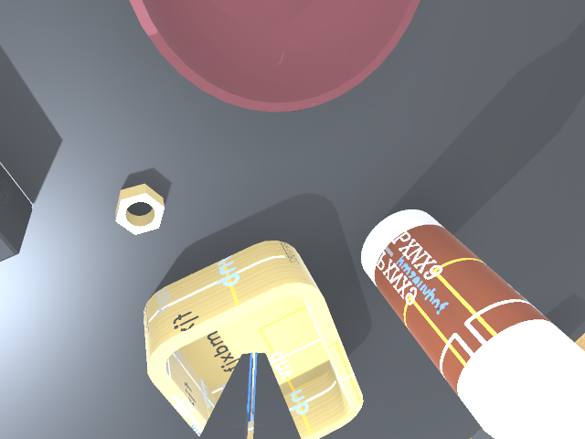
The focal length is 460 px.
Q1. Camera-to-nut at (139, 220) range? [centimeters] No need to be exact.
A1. 18 centimeters

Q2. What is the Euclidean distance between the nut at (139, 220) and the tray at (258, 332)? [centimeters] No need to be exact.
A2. 9 centimeters

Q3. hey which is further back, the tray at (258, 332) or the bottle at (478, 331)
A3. The tray

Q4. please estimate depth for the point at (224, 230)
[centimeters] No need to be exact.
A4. 20 centimeters

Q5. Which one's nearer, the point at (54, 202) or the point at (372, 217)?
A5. The point at (54, 202)

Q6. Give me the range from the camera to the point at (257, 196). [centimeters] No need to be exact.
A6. 20 centimeters

